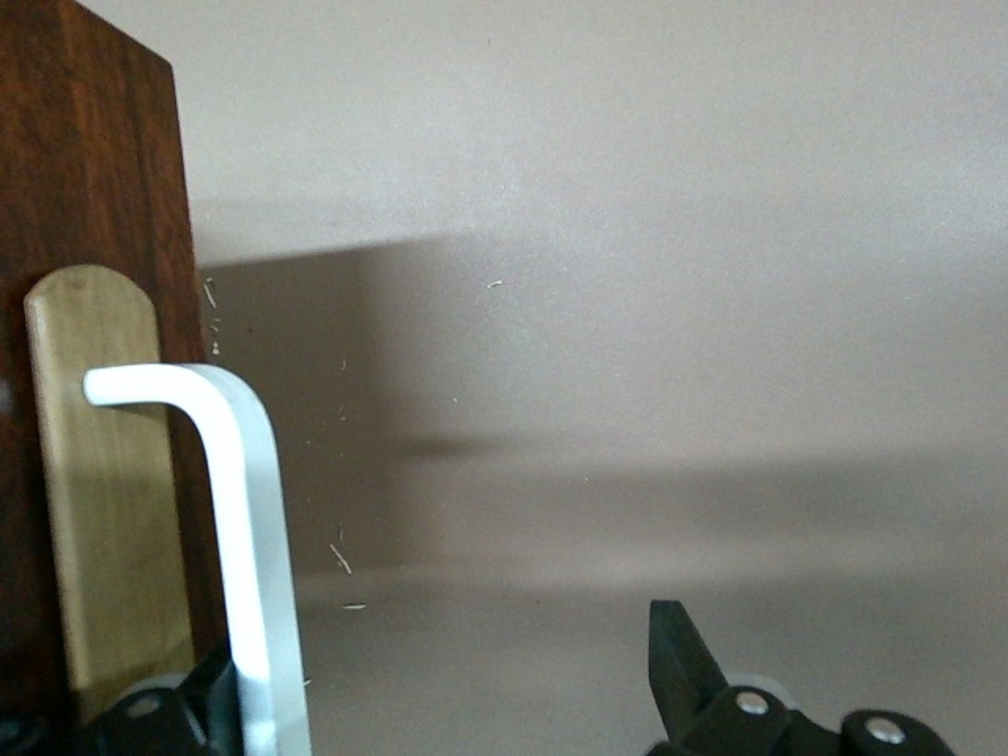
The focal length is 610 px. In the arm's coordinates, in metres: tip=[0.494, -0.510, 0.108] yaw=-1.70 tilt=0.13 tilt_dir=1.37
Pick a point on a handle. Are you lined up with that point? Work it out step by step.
Handle: at (252, 536)
Where the gripper would land: (519, 499)
Offset right in the picture: about -0.032 m
Offset up in the picture: about 0.037 m, after correcting for the viewing angle (in raw pixels, the point is below the landing spot)
Picture right, in the arm's axes = (cos(yaw), sin(yaw)) = (cos(-1.70), sin(-1.70)) = (-0.129, -0.992)
Picture up, in the arm's axes = (-sin(yaw), cos(yaw)) = (0.992, -0.129)
Move = offset right * picture right + offset up * picture up = -0.032 * (-0.129, -0.992) + 0.037 * (0.992, -0.129) = (0.041, 0.027) m
Goal = tip + move = (0.494, -0.510) + (0.041, 0.027) = (0.535, -0.483) m
Length of the move = sqrt(0.041^2 + 0.027^2) = 0.049 m
Lined up (within 0.02 m)? 0.049 >= 0.02, so no
